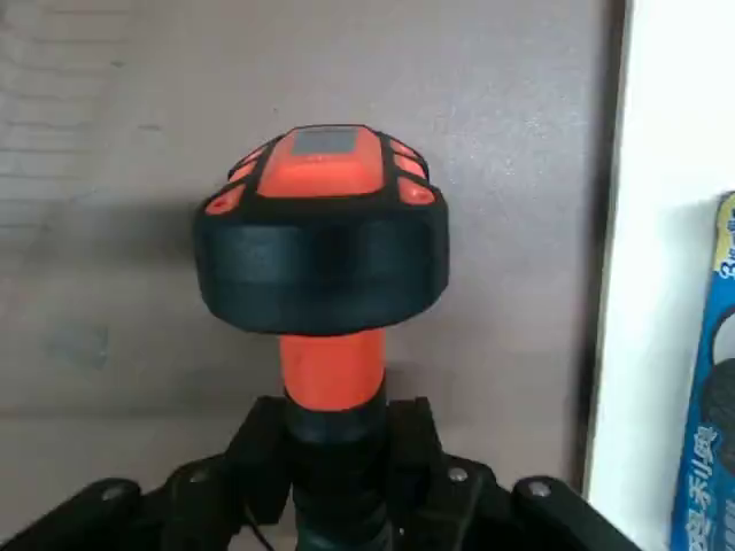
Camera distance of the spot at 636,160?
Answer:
184 millimetres.
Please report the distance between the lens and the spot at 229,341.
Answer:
208 millimetres.
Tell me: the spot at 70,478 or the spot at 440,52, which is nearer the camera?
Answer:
The spot at 440,52.
